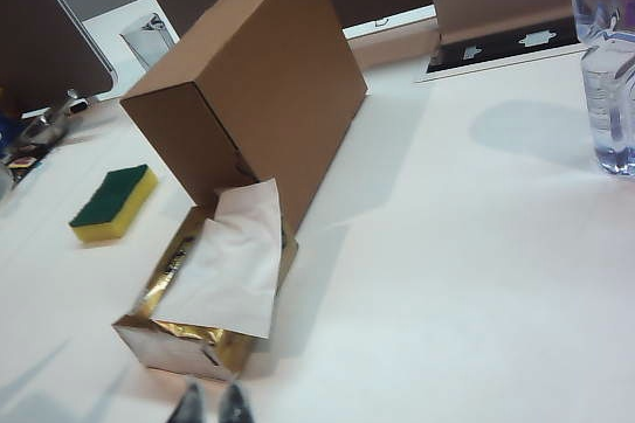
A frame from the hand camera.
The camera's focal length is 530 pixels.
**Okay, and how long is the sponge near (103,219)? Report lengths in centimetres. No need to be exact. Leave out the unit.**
12

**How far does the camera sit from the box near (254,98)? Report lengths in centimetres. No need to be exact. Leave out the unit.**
45

